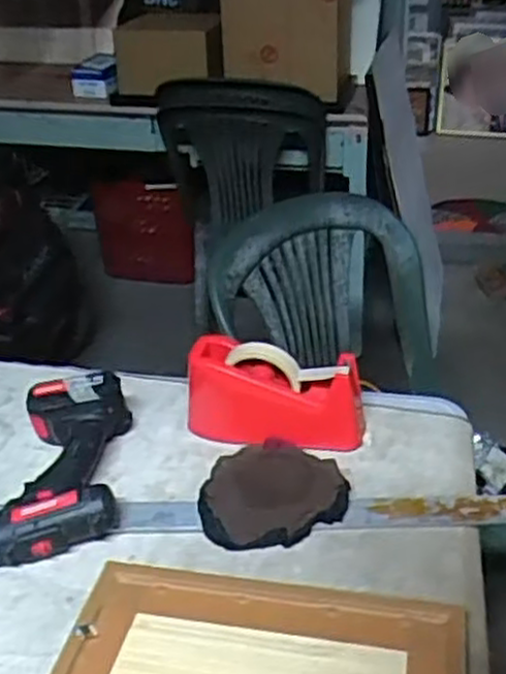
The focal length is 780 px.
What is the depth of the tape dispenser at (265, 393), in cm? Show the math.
Opposite edges: (187, 387), (362, 399)
Real span ≈ 20.7 cm
Span in the image = √((362 − 187)² + (399 − 387)²) = 175 px
Depth = focal length × real span / span in the image = 780 × 20.7 / 175 = 92.3 cm
